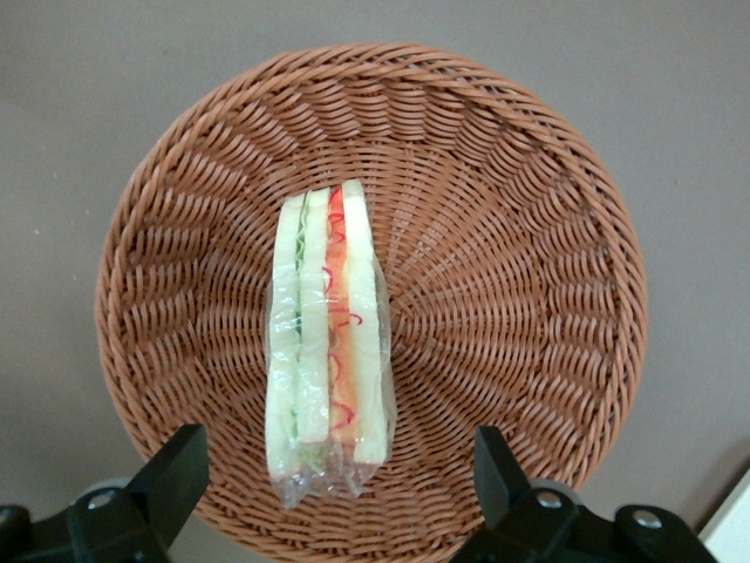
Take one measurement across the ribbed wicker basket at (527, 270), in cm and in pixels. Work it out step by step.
True span ≈ 28.8 cm
Edges: (96, 303), (646, 303)
Apparent span = 646 - 96 = 550 px
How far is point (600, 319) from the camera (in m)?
0.249
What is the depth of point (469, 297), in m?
0.278
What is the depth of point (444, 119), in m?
0.242
